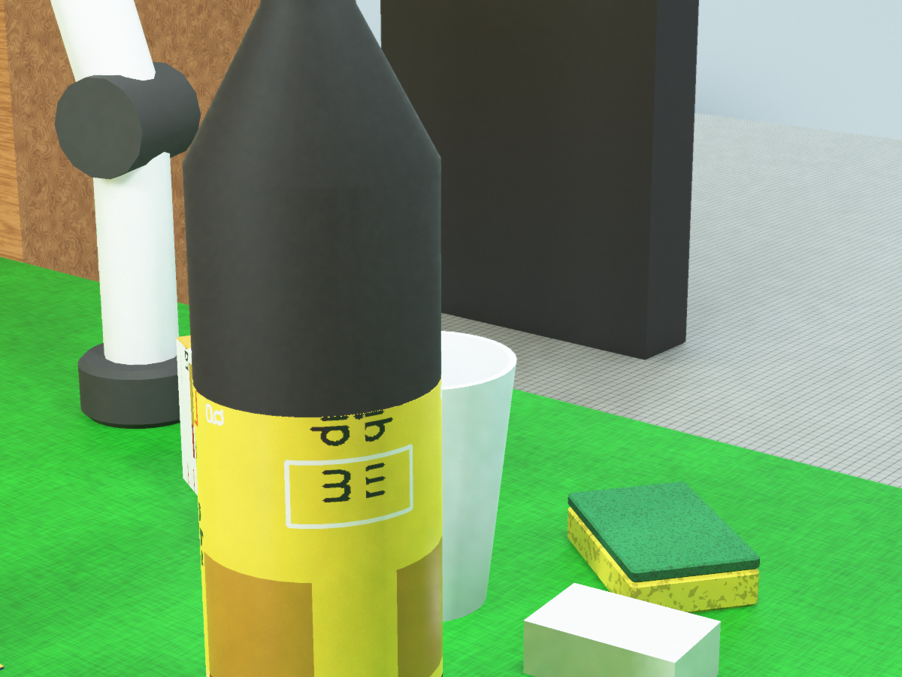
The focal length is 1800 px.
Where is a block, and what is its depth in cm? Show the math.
Location: (617, 638)
Opposite edges: (524, 629), (719, 629)
Apparent span = 719 − 524 = 195 px
True span ≈ 8.0 cm
Distance = focal length × true span ÷ apparent span = 1800 × 8.0 ÷ 195 = 73.8 cm
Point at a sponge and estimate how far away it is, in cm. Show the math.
Location: (663, 547)
Opposite edges: (583, 557), (744, 541)
Apparent span = √((744 − 583)² + (557 − 541)²) = 162 px
True span ≈ 7.8 cm
Distance = focal length × true span ÷ apparent span = 1800 × 7.8 ÷ 162 = 86.7 cm
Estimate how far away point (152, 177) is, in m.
1.01
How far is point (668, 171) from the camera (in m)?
3.32
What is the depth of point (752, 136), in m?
5.48
